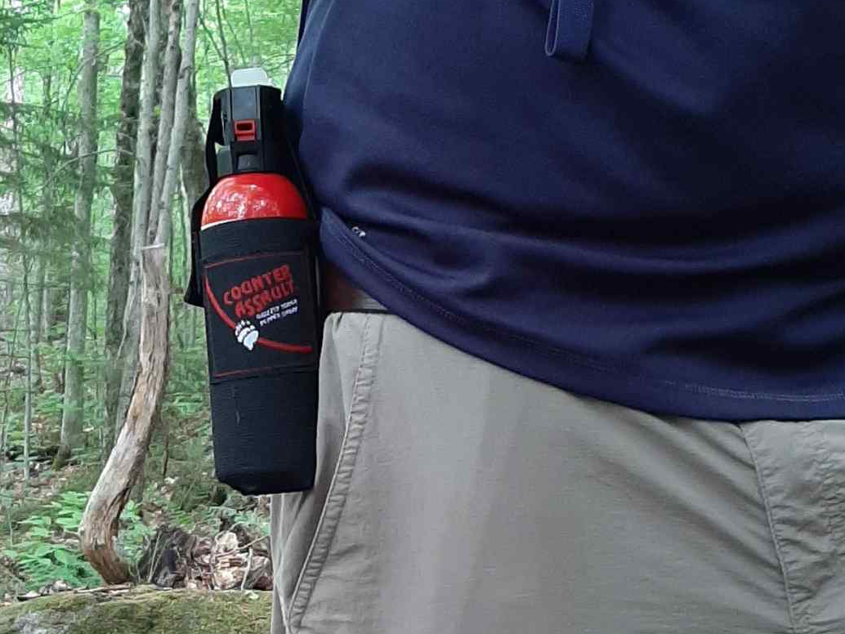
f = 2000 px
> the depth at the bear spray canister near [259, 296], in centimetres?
Estimated at 114.9 centimetres.
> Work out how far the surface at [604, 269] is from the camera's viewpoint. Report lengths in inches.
That's 43.0 inches.
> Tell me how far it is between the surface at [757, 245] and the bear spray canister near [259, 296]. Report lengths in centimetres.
It's about 28.2 centimetres.
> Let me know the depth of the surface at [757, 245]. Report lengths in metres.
Depth: 1.102 metres.
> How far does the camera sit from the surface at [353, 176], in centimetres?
The camera is 113.4 centimetres from the surface at [353, 176].
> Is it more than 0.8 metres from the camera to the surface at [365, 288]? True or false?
True.
